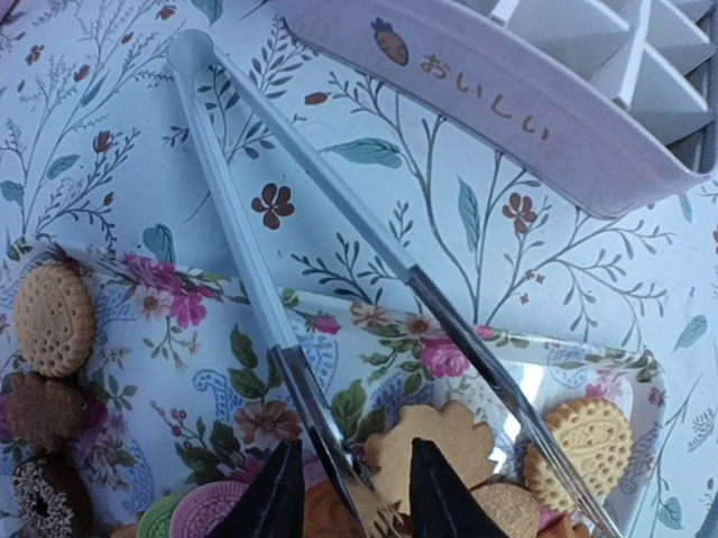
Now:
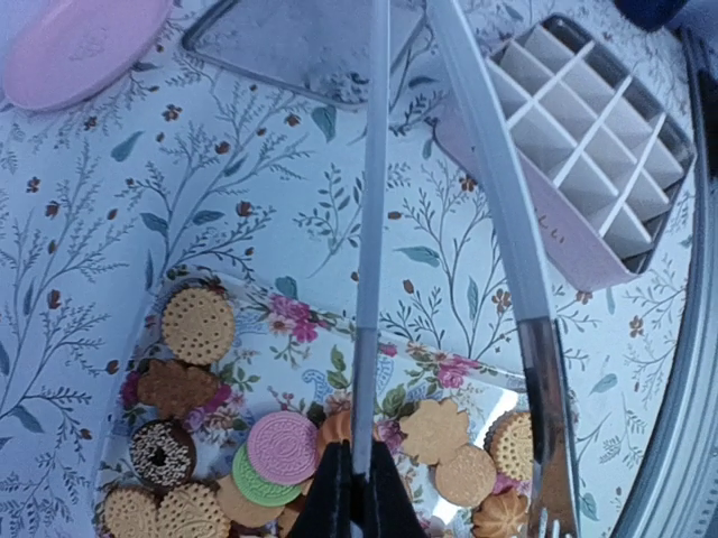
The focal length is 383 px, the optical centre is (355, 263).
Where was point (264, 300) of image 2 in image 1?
[119, 268]
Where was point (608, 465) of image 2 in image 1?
[698, 452]
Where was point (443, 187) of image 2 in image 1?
hidden
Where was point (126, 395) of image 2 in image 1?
[1, 424]
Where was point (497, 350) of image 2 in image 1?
[524, 299]
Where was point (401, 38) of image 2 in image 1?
out of view
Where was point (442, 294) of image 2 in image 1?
[413, 213]
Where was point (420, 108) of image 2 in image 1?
out of view
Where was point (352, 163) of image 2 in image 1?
[247, 40]
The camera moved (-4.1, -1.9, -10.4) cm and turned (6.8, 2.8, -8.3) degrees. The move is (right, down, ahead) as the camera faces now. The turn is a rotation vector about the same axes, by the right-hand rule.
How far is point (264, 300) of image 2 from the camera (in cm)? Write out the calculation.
In image 1: (119, 268)
Lens distortion: too large to triangulate
Estimated depth ≈ 22.7 cm
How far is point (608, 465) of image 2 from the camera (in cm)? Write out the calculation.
In image 1: (698, 452)
Lens distortion: too large to triangulate
Estimated depth ≈ 22.5 cm
